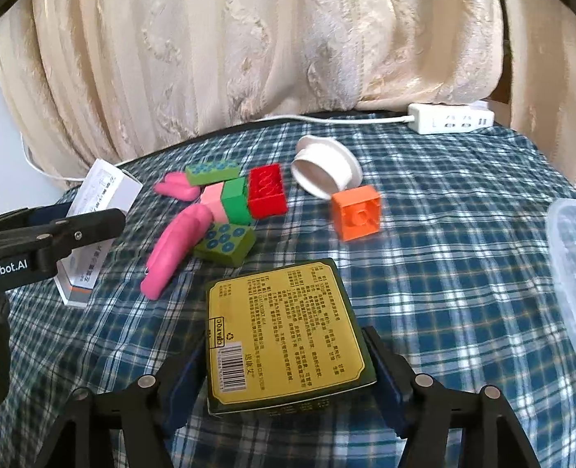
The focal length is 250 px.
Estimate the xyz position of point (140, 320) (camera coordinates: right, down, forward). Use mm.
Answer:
(-113, 63, 160)

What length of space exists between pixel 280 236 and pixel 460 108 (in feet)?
1.212

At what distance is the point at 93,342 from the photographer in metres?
0.147

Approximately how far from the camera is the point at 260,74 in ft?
1.279

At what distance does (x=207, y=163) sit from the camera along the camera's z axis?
0.952ft

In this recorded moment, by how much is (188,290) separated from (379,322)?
5.26 inches

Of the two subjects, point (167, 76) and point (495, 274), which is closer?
point (495, 274)

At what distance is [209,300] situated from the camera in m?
0.110

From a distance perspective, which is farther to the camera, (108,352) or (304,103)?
(304,103)

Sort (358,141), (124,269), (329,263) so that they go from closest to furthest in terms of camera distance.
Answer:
(329,263)
(124,269)
(358,141)

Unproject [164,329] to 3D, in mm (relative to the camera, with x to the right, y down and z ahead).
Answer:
(-87, 65, 152)

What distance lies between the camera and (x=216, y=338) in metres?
0.094

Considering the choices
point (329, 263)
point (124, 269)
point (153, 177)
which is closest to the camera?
point (329, 263)

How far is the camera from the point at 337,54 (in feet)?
1.003

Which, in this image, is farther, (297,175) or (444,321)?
(297,175)

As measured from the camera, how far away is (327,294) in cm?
10.6

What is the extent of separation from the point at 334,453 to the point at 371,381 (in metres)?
0.048

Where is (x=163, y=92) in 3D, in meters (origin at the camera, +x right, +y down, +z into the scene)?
(-0.250, -0.297, 0.412)

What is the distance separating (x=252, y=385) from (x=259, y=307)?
34 millimetres

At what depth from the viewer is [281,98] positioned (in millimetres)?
425

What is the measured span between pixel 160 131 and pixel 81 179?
1.051 feet

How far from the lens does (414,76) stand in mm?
341

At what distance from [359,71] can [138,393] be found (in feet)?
1.444
